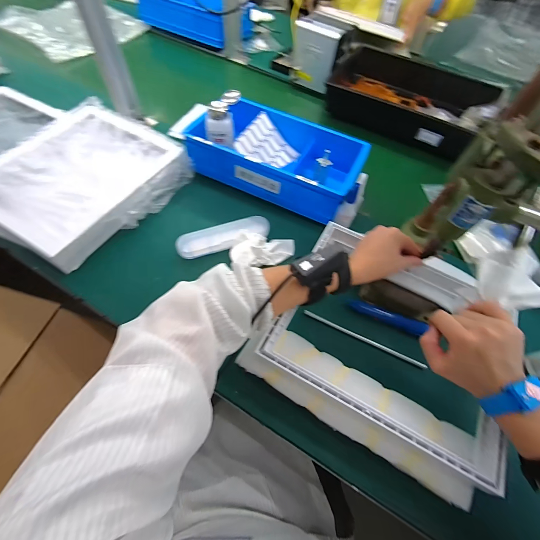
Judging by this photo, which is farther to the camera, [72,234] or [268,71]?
[268,71]

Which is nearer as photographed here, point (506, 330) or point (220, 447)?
point (506, 330)

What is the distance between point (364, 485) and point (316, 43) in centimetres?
93.1

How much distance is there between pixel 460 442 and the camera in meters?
0.369

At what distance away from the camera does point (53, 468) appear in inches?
7.03

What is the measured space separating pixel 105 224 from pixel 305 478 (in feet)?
1.887

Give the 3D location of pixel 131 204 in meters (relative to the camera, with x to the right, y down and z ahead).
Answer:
(-0.260, -0.123, 0.524)

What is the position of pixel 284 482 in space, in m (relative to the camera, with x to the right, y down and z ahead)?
(0.025, 0.364, 0.478)

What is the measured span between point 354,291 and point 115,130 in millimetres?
595

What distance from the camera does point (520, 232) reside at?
358mm

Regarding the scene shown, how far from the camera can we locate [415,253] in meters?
0.455

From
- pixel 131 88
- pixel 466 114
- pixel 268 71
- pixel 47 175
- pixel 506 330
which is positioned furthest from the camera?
pixel 268 71

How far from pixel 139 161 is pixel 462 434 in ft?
2.325

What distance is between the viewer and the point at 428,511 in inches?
13.84

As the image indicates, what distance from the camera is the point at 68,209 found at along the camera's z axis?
49.6cm

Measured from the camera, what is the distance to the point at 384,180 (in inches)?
36.93

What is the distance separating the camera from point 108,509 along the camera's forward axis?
6.77 inches

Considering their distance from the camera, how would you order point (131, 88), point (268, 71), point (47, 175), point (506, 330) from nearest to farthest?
1. point (506, 330)
2. point (47, 175)
3. point (131, 88)
4. point (268, 71)

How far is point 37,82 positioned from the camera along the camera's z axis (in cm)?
80.8

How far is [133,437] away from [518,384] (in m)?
0.388

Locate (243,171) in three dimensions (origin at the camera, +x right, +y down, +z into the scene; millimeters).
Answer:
(-54, -200, 564)

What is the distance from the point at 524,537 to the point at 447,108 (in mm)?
921

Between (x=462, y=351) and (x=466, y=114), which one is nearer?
(x=462, y=351)
